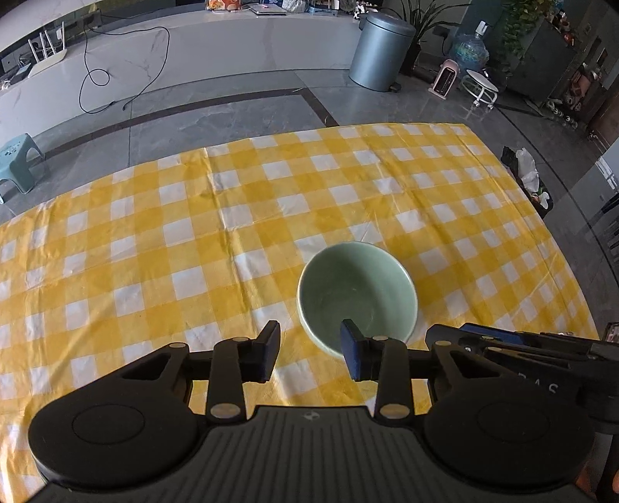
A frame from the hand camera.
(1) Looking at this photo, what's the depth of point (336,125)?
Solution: Roughly 105.3 cm
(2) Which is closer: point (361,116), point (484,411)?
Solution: Point (484,411)
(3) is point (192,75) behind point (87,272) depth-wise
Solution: Yep
